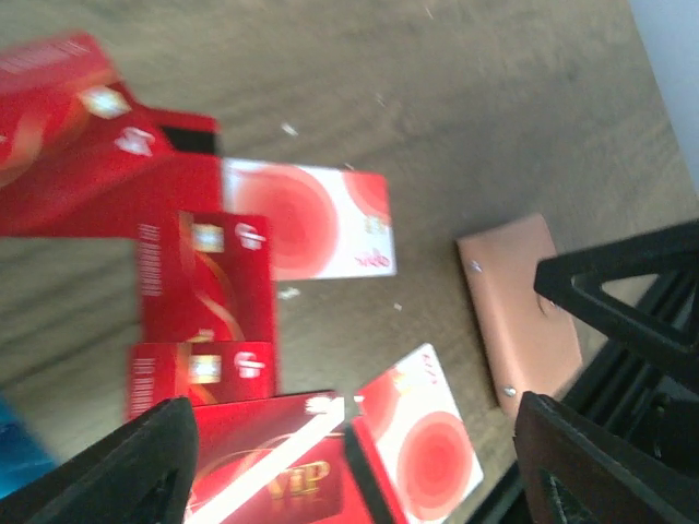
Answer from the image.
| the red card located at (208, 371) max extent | 0.06 meters |
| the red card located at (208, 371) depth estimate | 0.17 meters |
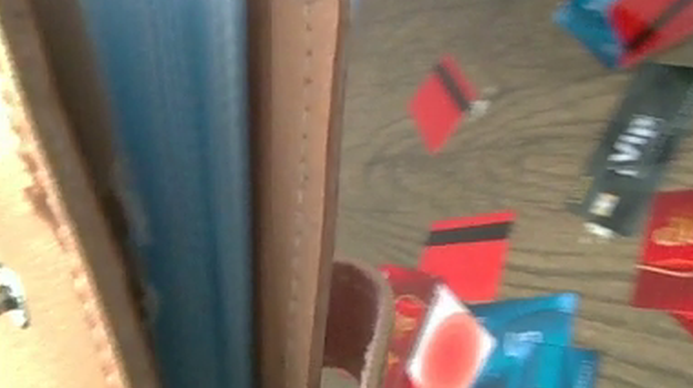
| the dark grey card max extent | 0.09 meters |
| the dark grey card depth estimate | 0.34 meters |
